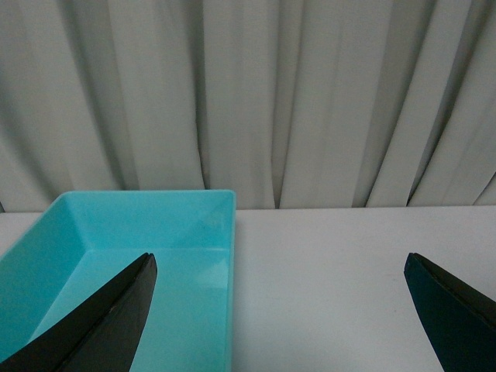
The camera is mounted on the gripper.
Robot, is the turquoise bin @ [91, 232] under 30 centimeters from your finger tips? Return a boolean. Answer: False
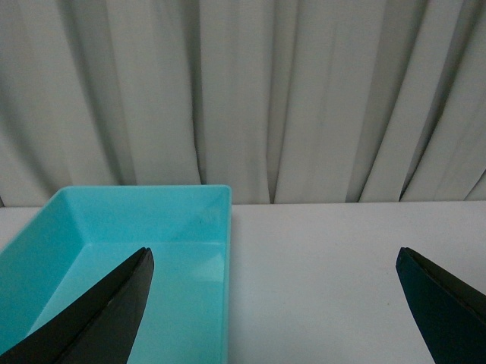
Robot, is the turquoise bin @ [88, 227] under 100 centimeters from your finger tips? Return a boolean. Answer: True
